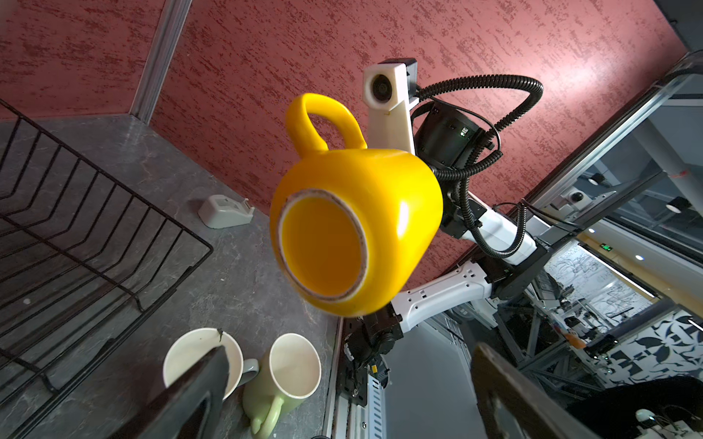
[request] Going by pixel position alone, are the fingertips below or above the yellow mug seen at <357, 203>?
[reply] In the image, the fingertips are below the yellow mug seen at <357, 203>.
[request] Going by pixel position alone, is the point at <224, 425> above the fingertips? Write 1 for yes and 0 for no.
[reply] 0.
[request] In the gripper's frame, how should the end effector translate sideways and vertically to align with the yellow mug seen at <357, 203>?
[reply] Move the gripper 0.003 meters right and 0.047 meters up.
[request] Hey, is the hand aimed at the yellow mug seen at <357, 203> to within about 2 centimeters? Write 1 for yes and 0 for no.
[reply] 0
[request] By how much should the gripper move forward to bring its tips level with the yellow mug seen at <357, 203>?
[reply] 0.032 meters more.
